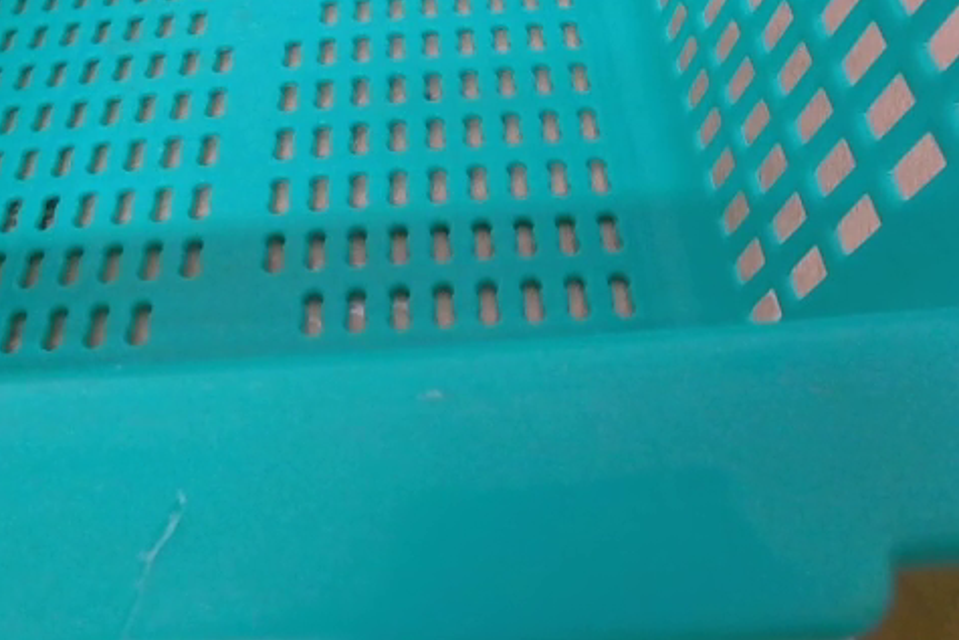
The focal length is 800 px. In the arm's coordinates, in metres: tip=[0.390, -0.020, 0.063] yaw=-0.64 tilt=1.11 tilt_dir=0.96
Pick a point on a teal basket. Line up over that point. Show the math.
Teal basket: pixel (414, 196)
Going straight down, the gripper lands at: (431, 497)
Gap right in the image ≈ -0.009 m
Gap up in the image ≈ 0.092 m
Image right, in the arm's axes = (cos(yaw), sin(yaw)) = (cos(-0.64), sin(-0.64)) = (0.802, -0.597)
Image up, in the arm's axes = (-sin(yaw), cos(yaw)) = (0.597, 0.802)
Move = gap right × image right + gap up × image up = -0.009 × (0.802, -0.597) + 0.092 × (0.597, 0.802) = (0.048, 0.079) m
New position = tip + move = (0.390, -0.020) + (0.048, 0.079) = (0.438, 0.059) m
Length of the move = √(0.048² + 0.079²) = 0.092 m
Already lined up (within 0.02 m)? 0.092 ≥ 0.02, so no
